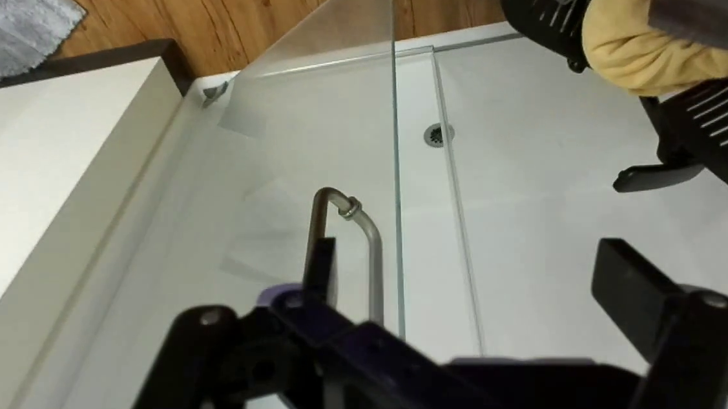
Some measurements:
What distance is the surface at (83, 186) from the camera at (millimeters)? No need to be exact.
1010
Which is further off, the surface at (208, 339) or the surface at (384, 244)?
surface at (384, 244)
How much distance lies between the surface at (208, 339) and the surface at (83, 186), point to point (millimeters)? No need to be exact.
1065
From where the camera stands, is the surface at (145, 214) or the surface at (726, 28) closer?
surface at (726, 28)
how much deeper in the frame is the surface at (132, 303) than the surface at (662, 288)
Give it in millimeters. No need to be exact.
828
